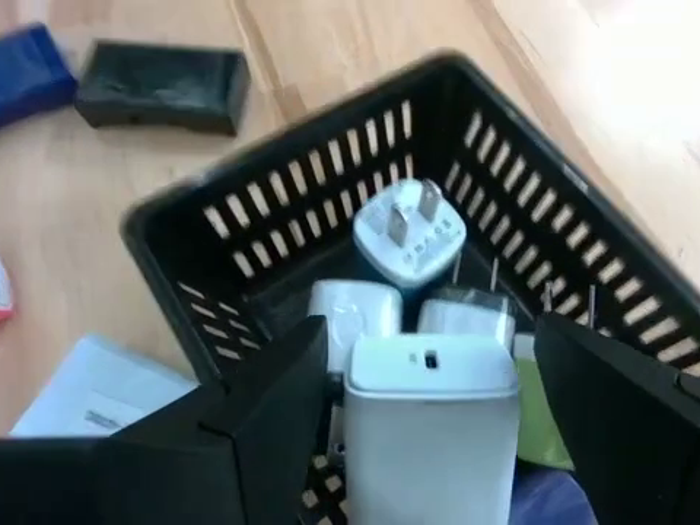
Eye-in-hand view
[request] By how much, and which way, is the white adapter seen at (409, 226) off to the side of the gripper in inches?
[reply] left by 0.3
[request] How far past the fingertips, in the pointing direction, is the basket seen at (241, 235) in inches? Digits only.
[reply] 1.8
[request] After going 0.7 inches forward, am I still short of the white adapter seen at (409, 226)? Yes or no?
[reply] Yes.
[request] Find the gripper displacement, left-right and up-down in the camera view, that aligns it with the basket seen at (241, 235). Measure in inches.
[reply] left by 2.4 / up by 0.5
